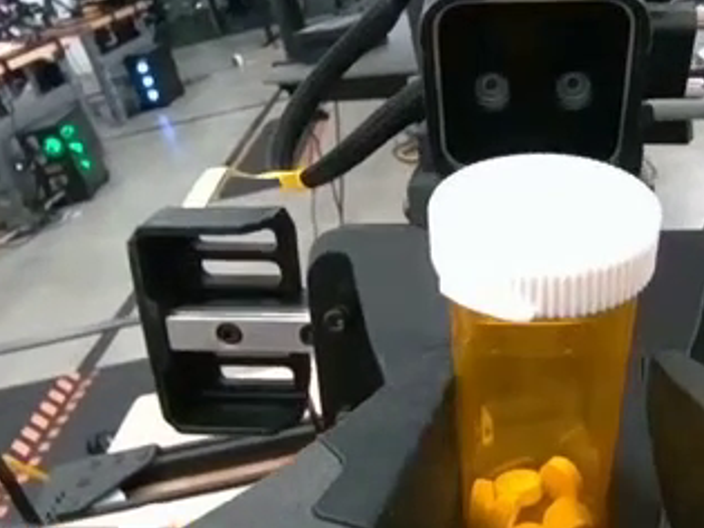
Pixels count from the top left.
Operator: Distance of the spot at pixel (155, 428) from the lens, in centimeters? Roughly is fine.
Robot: Estimated at 66 centimeters.
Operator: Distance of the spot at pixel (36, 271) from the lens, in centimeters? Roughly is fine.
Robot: Roughly 367 centimeters from the viewpoint.
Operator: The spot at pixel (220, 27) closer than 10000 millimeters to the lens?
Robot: Yes.
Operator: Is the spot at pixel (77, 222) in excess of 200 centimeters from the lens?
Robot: Yes.
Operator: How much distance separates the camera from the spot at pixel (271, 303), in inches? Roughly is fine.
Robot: I'd say 7 inches.
